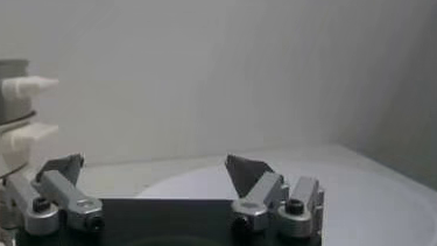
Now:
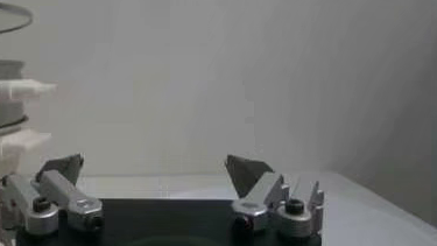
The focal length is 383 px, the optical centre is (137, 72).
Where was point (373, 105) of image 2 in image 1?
[371, 77]
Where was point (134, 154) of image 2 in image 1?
[142, 140]
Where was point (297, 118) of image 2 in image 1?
[297, 95]
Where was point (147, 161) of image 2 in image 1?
[155, 146]
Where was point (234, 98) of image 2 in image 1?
[235, 80]
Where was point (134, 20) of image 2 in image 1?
[132, 11]
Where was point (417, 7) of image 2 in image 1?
out of view
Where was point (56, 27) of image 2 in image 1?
[58, 24]
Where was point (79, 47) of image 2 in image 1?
[81, 41]
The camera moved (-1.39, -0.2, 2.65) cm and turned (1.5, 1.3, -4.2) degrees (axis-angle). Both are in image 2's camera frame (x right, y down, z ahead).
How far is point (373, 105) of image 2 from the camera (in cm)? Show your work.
In image 1: (371, 77)
Lens distortion: small
With the camera's turn undone = (371, 77) rotated by (-1.5, -1.3, 4.2) degrees = (358, 103)
Parallax in x = 358 - 373 = -15 px
Pixels from centre = 358 - 137 = 221 px
Depth = (focal length × move right - pixels from centre × move ahead) / parallax = (383 × (-1.39) - 221 × 2.65) / (-15) = (-532.37 - 585.65) / (-15) = -1118.02 / (-15) = 74.5 cm
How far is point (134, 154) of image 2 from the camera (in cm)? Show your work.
In image 1: (142, 140)
Lens distortion: small
With the camera's turn undone = (142, 140) rotated by (-1.5, -1.3, 4.2) degrees = (128, 150)
Parallax in x = 128 - 134 = -6 px, too small to triangulate
Depth by eye ≈ 76.2 cm
